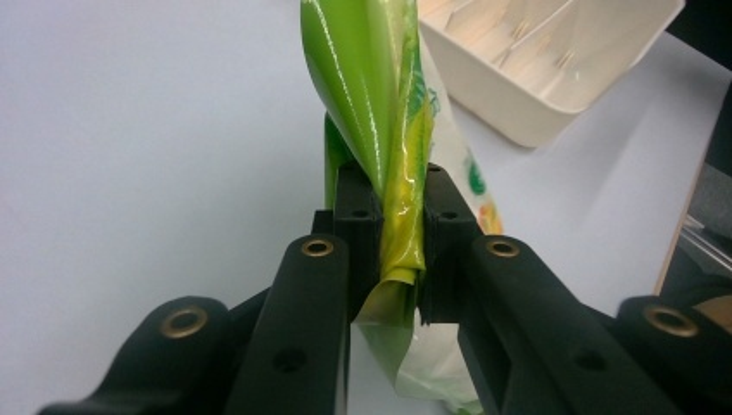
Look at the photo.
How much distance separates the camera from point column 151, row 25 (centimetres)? 28.8 centimetres
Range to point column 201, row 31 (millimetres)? 295 millimetres
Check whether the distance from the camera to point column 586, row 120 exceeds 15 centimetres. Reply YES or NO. YES
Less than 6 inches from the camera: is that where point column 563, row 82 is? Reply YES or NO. NO
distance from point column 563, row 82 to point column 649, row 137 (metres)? 0.090 metres
